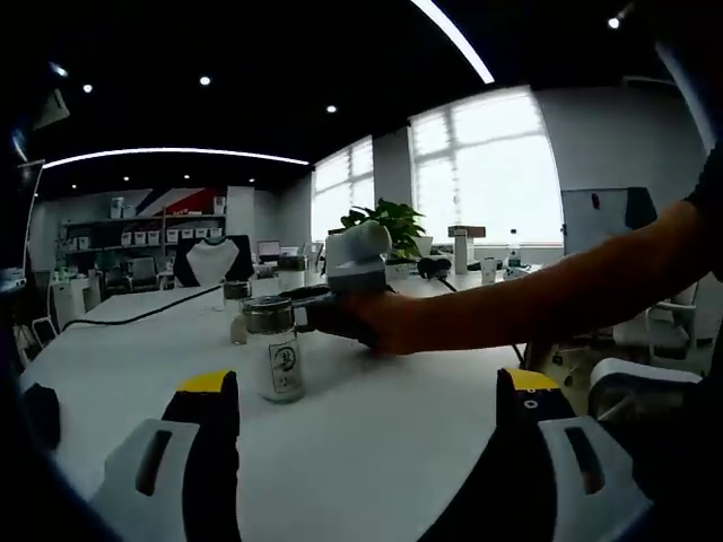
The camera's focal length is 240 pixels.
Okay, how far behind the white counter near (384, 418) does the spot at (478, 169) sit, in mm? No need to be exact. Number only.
2036
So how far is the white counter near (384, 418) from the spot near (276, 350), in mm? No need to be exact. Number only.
98
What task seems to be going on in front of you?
Handling jars with a hand-held gripper
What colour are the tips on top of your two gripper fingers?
Yellow
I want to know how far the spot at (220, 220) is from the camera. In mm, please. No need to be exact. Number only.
4256
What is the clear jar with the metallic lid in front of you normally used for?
It is normally used for storing small amounts of things such as spices or seasonings.
